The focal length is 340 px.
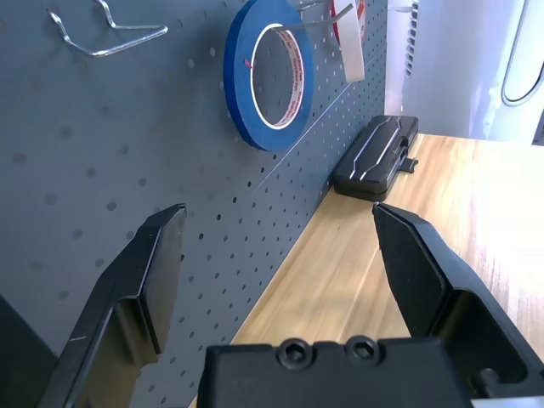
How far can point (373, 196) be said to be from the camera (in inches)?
22.59

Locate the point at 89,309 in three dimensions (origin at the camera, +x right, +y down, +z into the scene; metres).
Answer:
(-0.040, 0.023, 0.074)

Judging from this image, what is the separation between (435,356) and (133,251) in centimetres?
7.6

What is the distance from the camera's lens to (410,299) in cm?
10.1

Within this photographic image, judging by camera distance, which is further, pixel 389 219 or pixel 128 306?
pixel 389 219

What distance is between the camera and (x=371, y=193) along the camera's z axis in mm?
571

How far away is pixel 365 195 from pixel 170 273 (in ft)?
1.680

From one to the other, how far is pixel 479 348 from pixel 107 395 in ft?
0.272

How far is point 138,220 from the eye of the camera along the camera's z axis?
0.242 metres

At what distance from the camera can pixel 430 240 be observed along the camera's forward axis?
95 mm

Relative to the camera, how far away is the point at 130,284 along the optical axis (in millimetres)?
80

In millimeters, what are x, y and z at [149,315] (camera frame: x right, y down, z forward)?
(-30, 27, 82)

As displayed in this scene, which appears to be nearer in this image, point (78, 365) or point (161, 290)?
point (78, 365)

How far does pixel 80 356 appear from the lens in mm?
64

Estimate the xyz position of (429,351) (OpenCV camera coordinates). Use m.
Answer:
(0.029, 0.027, 0.062)

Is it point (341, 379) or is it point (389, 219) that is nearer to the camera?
point (341, 379)

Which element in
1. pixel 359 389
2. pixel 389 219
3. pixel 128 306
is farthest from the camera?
pixel 389 219

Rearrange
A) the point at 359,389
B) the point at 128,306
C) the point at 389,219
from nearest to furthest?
the point at 359,389
the point at 128,306
the point at 389,219

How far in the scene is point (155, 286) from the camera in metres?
0.087

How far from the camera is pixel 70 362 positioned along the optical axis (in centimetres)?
6.4

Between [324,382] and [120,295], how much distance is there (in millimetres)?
49

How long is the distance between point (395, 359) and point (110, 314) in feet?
0.193
